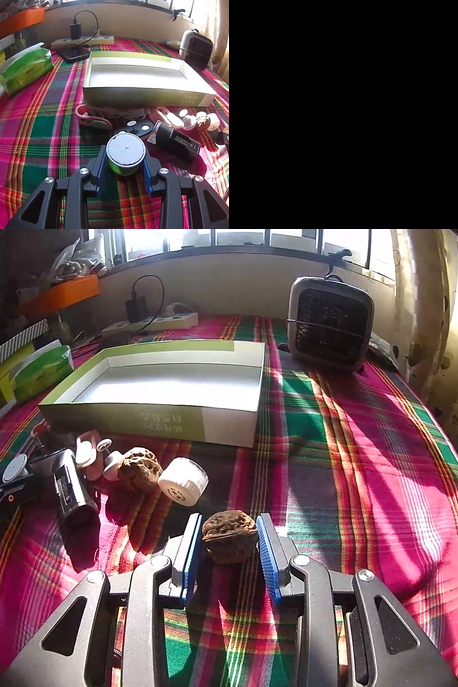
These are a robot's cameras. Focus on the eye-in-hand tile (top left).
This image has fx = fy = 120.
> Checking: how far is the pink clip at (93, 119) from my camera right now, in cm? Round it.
14
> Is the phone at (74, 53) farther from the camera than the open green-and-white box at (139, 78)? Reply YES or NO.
YES
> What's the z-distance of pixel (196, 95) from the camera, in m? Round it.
0.17
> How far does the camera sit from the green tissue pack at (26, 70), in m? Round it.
0.20
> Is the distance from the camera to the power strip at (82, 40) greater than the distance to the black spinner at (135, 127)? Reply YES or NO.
YES
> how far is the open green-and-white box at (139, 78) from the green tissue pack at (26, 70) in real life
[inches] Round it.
10
